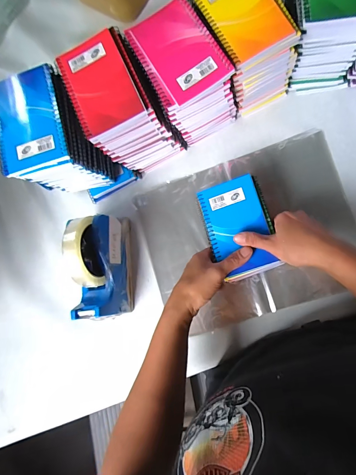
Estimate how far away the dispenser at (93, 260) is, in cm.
42.6
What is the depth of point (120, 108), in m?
0.375
